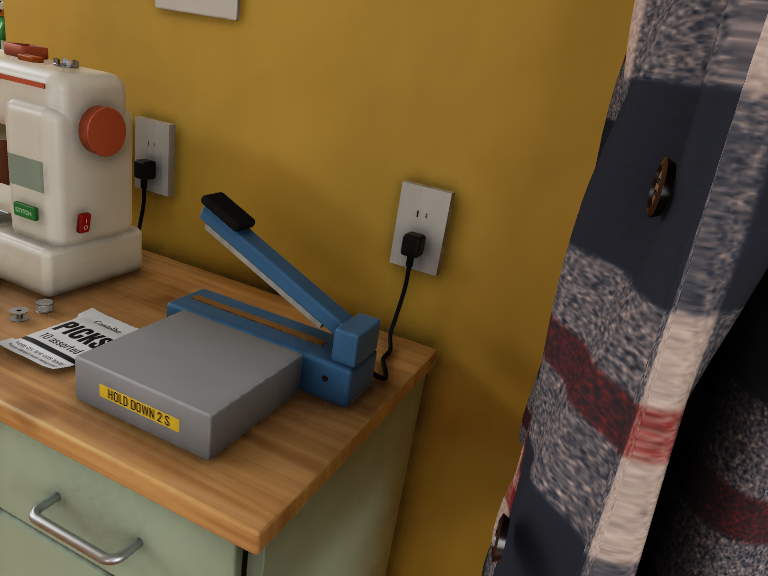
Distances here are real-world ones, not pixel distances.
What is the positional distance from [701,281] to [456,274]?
2.070 feet

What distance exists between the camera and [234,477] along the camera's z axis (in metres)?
0.551

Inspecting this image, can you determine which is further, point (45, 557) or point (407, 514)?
point (407, 514)

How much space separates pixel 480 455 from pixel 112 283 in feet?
1.941

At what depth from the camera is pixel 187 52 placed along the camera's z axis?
36.20 inches

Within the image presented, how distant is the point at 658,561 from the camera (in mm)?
273

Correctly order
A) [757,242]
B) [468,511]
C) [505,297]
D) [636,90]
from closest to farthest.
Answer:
[757,242] → [636,90] → [505,297] → [468,511]

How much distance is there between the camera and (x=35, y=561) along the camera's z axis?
2.229ft

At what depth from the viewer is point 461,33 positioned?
74.5 cm

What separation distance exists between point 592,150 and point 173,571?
63.1 centimetres

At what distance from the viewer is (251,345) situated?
0.679m

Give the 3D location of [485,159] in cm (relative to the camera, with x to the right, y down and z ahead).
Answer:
(12.8, -16.2, 77.4)

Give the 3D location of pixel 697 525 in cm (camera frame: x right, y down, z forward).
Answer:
(12.6, 9.5, 24.6)

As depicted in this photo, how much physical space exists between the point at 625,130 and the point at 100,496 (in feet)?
1.885

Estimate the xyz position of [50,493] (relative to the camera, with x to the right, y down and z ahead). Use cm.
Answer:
(-34.2, 21.1, 63.0)

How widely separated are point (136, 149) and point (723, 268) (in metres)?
0.968

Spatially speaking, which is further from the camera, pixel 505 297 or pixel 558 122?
pixel 505 297

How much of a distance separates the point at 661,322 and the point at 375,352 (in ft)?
1.709

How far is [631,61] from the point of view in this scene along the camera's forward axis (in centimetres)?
26.4

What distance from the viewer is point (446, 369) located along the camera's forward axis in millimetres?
879

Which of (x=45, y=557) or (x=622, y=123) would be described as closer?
(x=622, y=123)

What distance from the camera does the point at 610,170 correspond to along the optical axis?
250 mm

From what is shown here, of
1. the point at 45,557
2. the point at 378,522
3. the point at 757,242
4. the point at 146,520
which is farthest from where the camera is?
the point at 378,522
